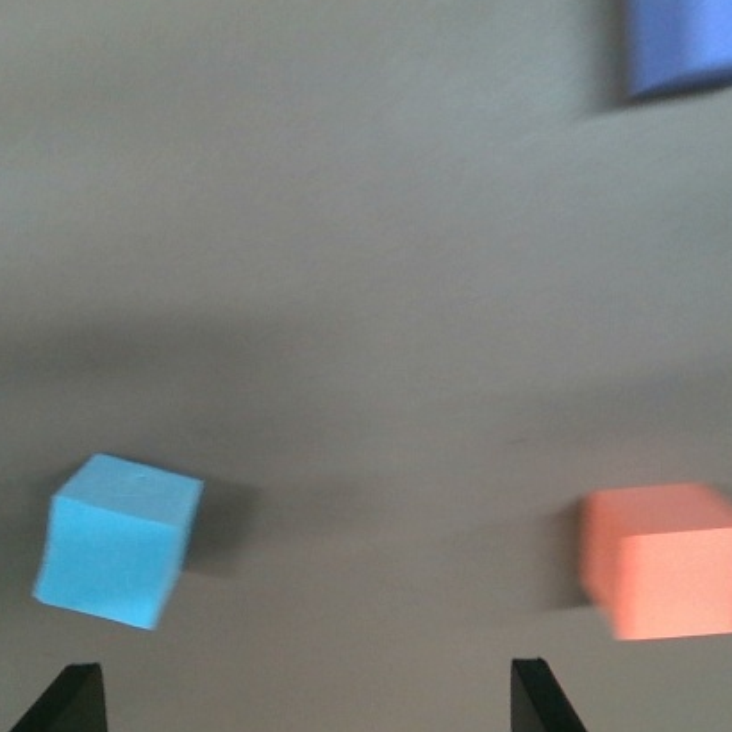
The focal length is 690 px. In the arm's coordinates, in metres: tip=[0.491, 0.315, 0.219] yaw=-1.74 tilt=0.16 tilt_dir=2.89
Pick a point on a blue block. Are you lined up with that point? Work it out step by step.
Blue block: at (120, 540)
Where the gripper would land: (335, 418)
Error right in the image ~ -0.098 m
Error up in the image ~ -0.037 m
Image right, in the arm's axes = (cos(yaw), sin(yaw)) = (cos(-1.74), sin(-1.74)) = (-0.168, -0.986)
Image up, in the arm's axes = (-sin(yaw), cos(yaw)) = (0.986, -0.168)
Move = error right * image right + error up * image up = -0.098 * (-0.168, -0.986) + (-0.037) * (0.986, -0.168) = (-0.020, 0.103) m
New position = tip + move = (0.491, 0.315) + (-0.020, 0.103) = (0.471, 0.418) m
Length of the move = sqrt((-0.020)**2 + 0.103**2) = 0.105 m
Lined up (within 0.02 m)? 0.105 >= 0.02, so no
